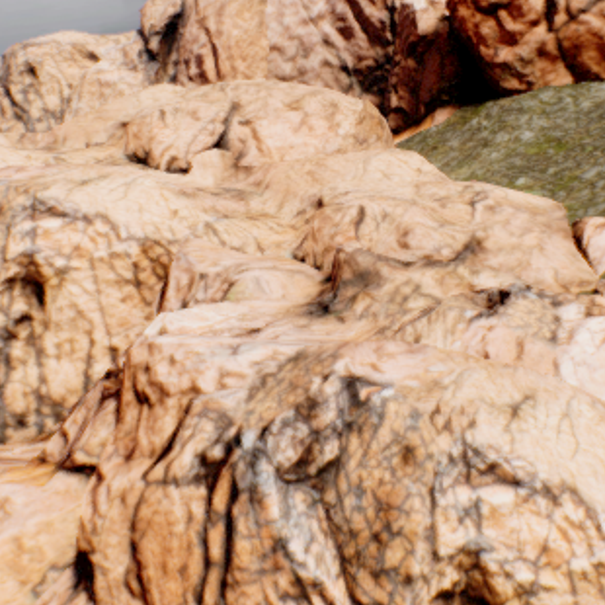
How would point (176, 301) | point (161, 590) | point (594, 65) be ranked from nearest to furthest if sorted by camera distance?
point (161, 590) < point (176, 301) < point (594, 65)

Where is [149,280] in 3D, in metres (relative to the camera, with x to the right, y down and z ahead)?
(-7.74, -1.43, 33.18)

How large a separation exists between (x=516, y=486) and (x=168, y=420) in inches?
384

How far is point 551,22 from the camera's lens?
145 ft

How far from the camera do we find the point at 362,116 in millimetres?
47026

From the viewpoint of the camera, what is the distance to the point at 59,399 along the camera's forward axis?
33.0 meters

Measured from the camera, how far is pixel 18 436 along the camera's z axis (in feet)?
107

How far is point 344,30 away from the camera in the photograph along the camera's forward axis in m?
74.1

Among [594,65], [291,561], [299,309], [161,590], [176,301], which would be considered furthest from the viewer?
[594,65]

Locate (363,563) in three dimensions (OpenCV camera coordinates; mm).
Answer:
(1395, 5359, 14718)

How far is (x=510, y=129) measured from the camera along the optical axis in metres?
44.2

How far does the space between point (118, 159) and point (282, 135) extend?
527 inches

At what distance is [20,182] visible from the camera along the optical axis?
34.6m

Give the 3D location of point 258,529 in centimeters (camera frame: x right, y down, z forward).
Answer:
(-89, 482, 1533)

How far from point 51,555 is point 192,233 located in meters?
16.9

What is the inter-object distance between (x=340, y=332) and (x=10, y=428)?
18.1 meters

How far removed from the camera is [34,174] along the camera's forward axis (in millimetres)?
36216

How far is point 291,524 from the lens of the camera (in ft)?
50.2

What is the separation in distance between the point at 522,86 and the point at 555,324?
113 feet

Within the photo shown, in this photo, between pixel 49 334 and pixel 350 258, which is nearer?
pixel 350 258

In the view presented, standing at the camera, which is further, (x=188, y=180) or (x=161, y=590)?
(x=188, y=180)

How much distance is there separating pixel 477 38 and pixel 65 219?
37094 mm

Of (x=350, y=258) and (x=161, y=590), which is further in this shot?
(x=350, y=258)
